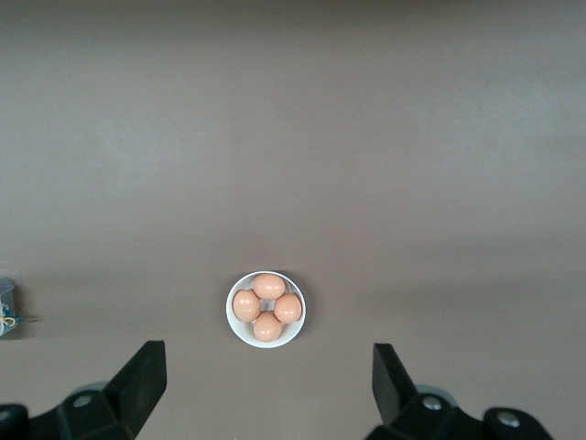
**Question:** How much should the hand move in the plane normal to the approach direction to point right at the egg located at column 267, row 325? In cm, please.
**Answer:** 2.7 cm left; 13.7 cm down.

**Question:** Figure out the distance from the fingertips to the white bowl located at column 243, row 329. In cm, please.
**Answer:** About 40.1 cm.

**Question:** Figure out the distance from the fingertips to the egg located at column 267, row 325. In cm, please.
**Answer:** About 37.6 cm.

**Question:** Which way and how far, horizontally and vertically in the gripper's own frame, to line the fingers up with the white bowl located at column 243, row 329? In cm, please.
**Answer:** 6.6 cm left; 15.0 cm down.

